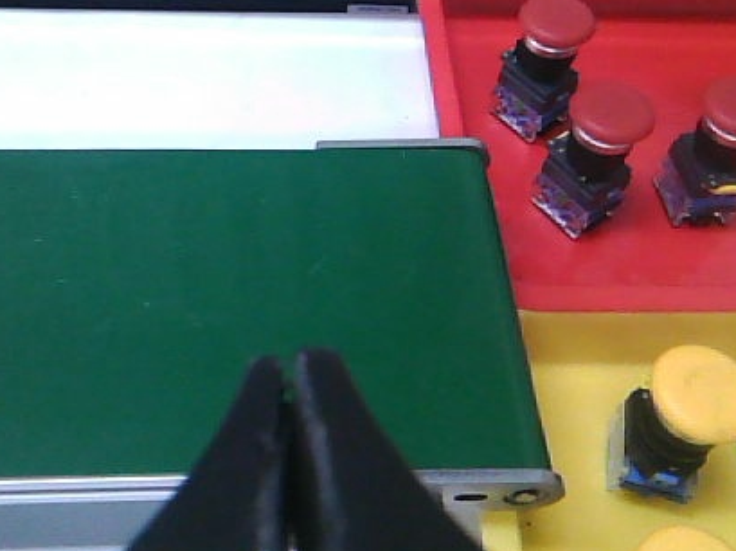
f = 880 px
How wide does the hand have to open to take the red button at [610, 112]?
approx. 1.4 inches
